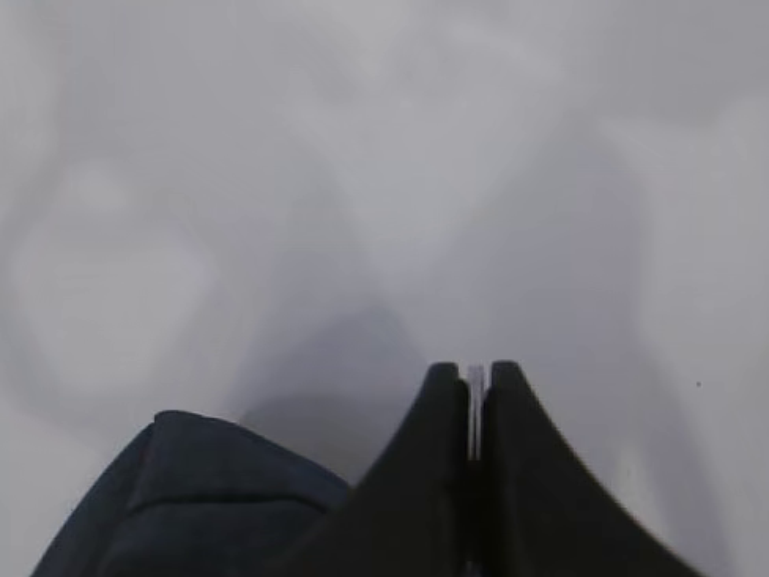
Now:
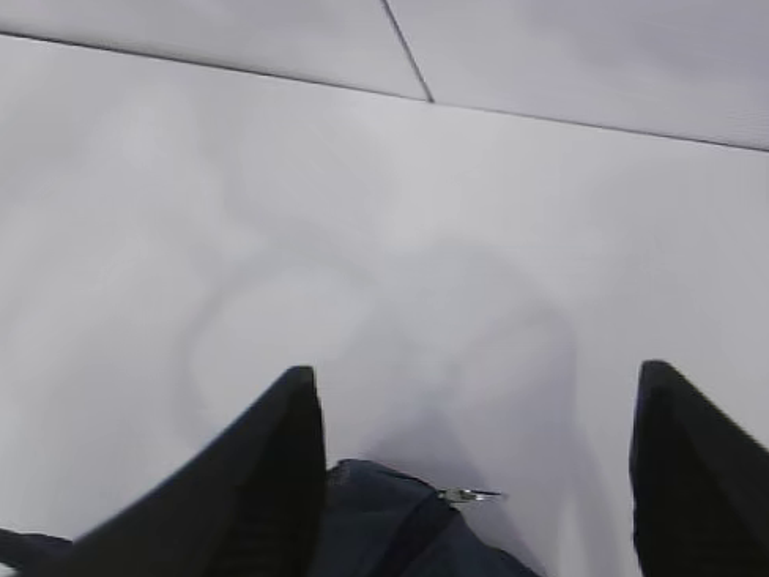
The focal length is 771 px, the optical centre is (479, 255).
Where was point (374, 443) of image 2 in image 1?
[255, 385]
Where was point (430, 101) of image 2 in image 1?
out of view
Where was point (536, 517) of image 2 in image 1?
hidden
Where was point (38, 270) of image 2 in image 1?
out of view
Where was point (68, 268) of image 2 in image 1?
out of view
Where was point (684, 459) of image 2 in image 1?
on the gripper
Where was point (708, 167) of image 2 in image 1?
out of view
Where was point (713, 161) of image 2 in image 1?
out of view
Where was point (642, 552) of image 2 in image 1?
on the gripper
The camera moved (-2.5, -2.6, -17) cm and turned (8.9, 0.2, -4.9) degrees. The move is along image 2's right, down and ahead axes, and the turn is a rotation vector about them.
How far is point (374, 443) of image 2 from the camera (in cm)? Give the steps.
In image 1: (255, 385)
Lens distortion: small
Corrected for the turn = (255, 385) rotated by (-8.9, -0.2, 4.9) degrees = (228, 492)
Parallax in x = 228 - 374 = -146 px
Pixels from centre = 228 - 479 = -251 px
Depth = (focal length · move right - pixels from centre · move ahead) / parallax = (771 · (-2.5) - (-251) · (-17)) / (-146) = (-1927.5 - 4267) / (-146) = -6194.5 / (-146) = 42.4 cm
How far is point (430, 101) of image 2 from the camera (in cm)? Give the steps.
In image 1: out of view, so can't triangulate
Estimated depth ≈ 49.2 cm
